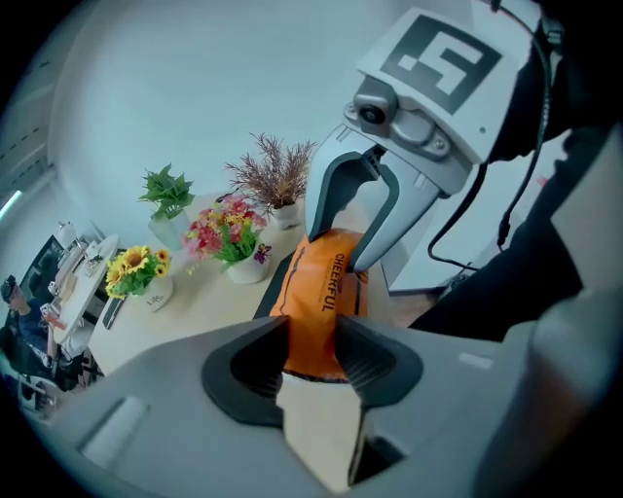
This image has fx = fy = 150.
How long would a straight line from point (x=251, y=244) to point (x=249, y=265) be (mm)? A rough figure will do. Format: JSON Answer: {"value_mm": 46}
Find the depth of point (x=285, y=115). (Unit: mm) A rough figure will do. Format: JSON Answer: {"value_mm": 558}
At what distance from the camera does point (x=410, y=183) appear (mm)? A rough figure will do. Format: JSON Answer: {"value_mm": 86}
Distance, point (x=410, y=183) to point (x=337, y=285) (mm)? A rough figure will do. Format: JSON Answer: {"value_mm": 91}
Distance of point (x=316, y=183) relative to point (x=285, y=115) (mm)? A rough figure will do. Format: JSON Answer: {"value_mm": 730}
If you measured from the camera, would point (x=337, y=285) or point (x=426, y=290) be closer? Format: JSON Answer: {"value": "point (x=337, y=285)"}
